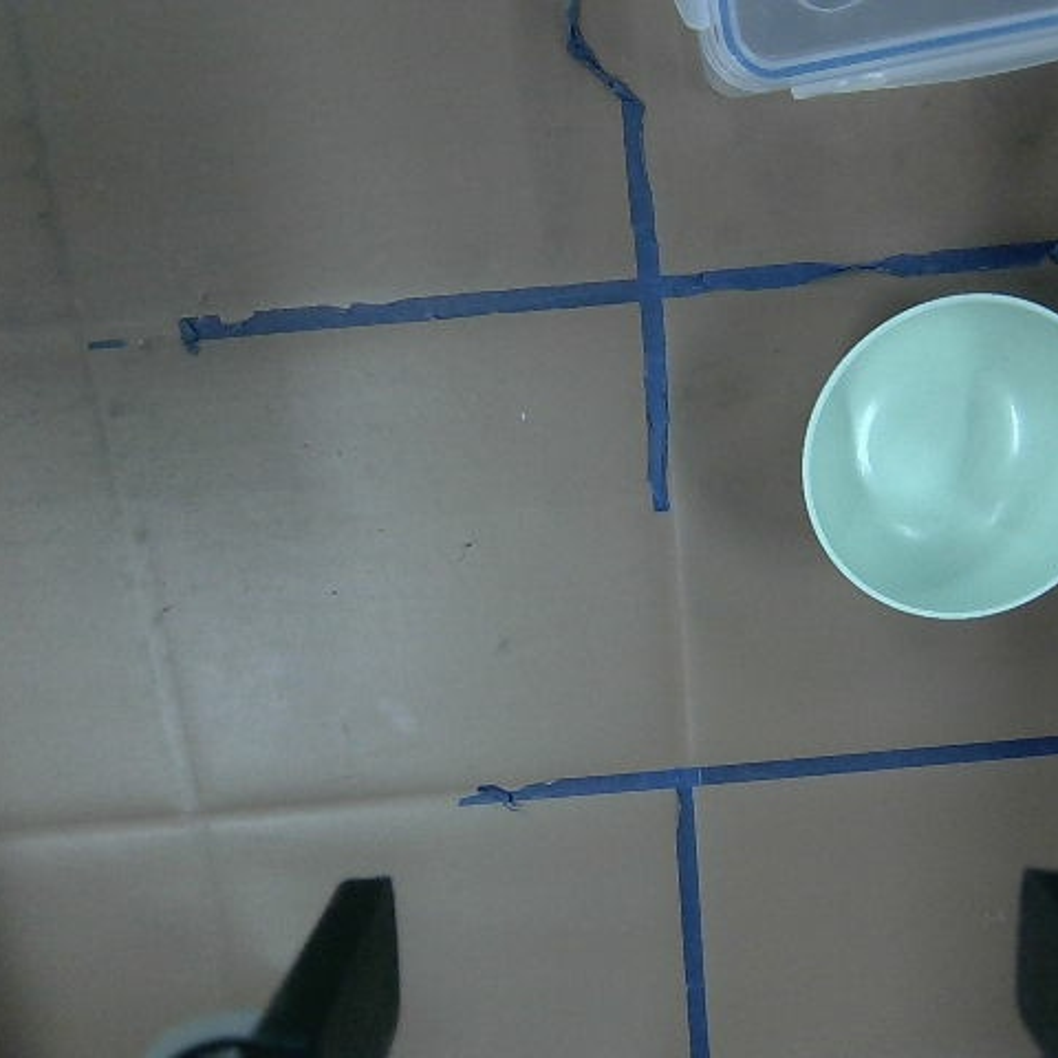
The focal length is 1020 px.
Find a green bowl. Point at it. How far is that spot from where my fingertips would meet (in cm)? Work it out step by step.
Where the fingertips would meet: pixel (704, 905), depth ≈ 16.0 cm
Green bowl: pixel (966, 446), depth ≈ 46.7 cm
Ahead = object depth - fingertip depth = 46.7 - 16.0 = 30.7 cm
Right of the fingertips ≈ 14.1 cm
Down from the fingertips ≈ -9.5 cm
Straight-line distance = sqrt(ahead^2 + right^2 + down^2) = sqrt(30.7^2 + 14.1^2 + (-9.5)^2) = 35.1 cm
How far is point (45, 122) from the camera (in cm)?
42.4
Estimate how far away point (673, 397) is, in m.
0.462
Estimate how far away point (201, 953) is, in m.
0.527
